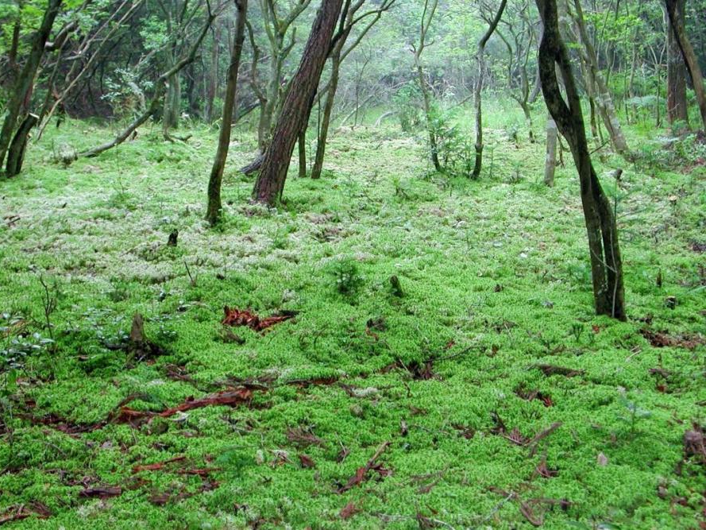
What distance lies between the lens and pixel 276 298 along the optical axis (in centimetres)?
562

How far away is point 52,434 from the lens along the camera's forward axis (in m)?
3.39

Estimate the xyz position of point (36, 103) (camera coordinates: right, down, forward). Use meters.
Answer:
(-9.01, -4.60, 17.20)

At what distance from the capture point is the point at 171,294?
5503 millimetres

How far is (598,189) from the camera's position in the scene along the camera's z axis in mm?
4913

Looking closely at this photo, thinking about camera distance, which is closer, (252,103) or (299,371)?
(299,371)

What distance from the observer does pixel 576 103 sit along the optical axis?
4.79 m

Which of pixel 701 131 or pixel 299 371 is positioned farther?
pixel 701 131

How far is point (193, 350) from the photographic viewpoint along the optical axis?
4.57 metres

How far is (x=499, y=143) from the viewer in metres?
13.6

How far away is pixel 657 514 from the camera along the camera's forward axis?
2.87m

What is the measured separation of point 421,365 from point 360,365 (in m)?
0.47

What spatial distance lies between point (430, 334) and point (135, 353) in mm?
2312

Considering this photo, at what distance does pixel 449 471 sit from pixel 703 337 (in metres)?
2.97

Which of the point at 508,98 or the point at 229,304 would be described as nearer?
the point at 229,304

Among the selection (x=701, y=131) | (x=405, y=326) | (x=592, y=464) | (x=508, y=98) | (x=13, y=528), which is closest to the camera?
(x=13, y=528)

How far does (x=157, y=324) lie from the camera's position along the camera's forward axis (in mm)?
4829

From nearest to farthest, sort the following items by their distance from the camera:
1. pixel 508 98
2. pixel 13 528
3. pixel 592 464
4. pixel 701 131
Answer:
1. pixel 13 528
2. pixel 592 464
3. pixel 701 131
4. pixel 508 98

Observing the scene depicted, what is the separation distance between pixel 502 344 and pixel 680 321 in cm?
176

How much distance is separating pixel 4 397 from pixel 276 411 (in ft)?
5.39

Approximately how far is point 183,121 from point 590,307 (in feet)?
55.0

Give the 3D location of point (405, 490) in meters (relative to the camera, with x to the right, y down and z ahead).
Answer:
(0.27, 1.16, 3.06)

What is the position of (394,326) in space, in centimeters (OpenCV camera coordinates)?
(35, 52, 509)
